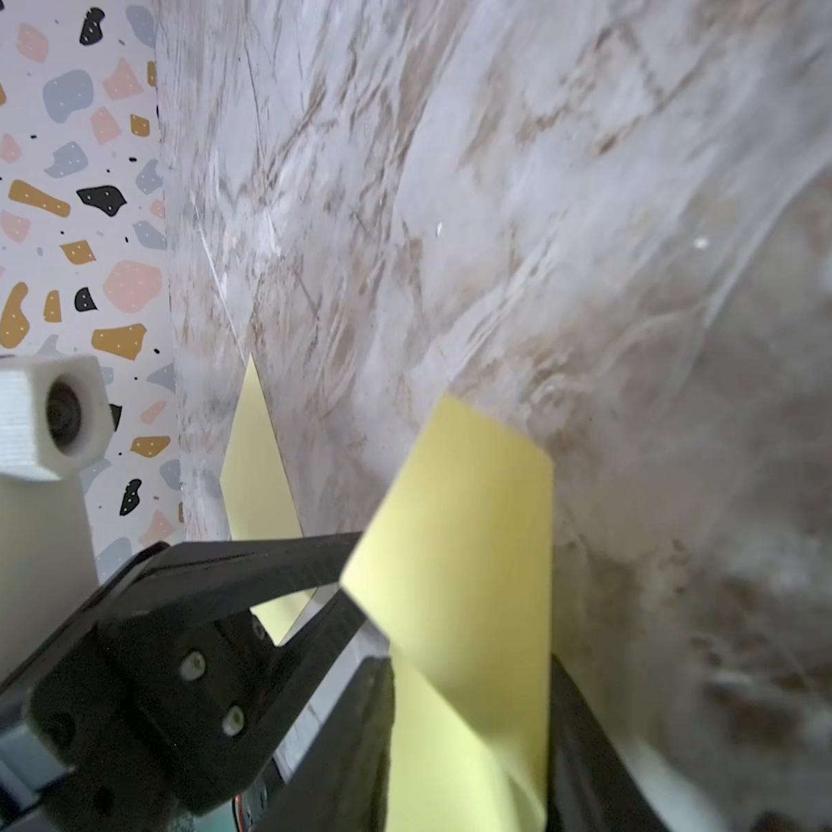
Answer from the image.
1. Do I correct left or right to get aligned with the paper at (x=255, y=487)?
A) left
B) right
A)
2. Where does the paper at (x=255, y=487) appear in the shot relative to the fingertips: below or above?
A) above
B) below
A)
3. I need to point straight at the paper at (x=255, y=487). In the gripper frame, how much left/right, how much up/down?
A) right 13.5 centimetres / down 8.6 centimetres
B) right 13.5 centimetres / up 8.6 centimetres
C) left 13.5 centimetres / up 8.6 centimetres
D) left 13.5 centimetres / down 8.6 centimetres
D)
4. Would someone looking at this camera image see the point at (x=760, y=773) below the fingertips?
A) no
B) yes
B)
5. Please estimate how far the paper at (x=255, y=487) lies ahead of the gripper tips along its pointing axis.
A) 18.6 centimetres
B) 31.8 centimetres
A)
